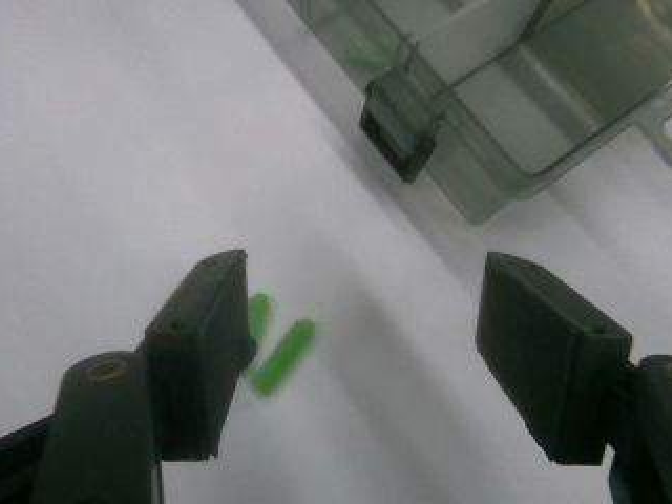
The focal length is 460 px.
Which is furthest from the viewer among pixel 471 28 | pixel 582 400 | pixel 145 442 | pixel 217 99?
pixel 217 99

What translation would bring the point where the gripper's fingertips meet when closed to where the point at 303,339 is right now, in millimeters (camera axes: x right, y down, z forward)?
(-16, 21, 29)

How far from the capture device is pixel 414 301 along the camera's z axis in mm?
147

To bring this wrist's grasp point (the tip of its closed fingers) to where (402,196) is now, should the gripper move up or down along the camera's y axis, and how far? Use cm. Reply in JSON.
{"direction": "up", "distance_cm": 2.5}

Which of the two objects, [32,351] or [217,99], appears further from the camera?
[217,99]

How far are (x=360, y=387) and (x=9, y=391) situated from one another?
10.5 cm

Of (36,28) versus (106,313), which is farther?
(36,28)

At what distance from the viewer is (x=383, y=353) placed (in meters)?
0.142

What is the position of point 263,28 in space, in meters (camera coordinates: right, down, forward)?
(-0.027, -0.083, 0.169)

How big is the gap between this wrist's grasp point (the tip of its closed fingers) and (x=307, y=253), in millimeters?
39

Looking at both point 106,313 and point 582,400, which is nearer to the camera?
point 582,400

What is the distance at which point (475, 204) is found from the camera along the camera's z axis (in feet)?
0.453

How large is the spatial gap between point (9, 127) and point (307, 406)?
13.8 centimetres

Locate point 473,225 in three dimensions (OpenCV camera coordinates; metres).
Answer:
(0.046, -0.009, 0.153)

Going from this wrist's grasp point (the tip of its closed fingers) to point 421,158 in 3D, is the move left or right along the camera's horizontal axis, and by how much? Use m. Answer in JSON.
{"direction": "right", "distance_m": 0.019}

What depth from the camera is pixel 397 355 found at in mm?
143

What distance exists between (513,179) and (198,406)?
9.0cm

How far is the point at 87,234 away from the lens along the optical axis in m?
0.145

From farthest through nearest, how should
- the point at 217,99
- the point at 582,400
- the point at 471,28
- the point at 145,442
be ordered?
the point at 217,99
the point at 471,28
the point at 582,400
the point at 145,442

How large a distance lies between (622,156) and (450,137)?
0.270 feet

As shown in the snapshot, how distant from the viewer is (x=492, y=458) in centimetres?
13.7

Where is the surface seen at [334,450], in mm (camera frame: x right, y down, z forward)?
(0, 59, 135)

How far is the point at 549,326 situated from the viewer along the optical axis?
0.248 feet

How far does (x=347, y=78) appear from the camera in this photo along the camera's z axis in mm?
165

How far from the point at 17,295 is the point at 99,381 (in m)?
0.104

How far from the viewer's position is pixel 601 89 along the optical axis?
0.556 feet

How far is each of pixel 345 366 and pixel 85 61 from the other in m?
0.141
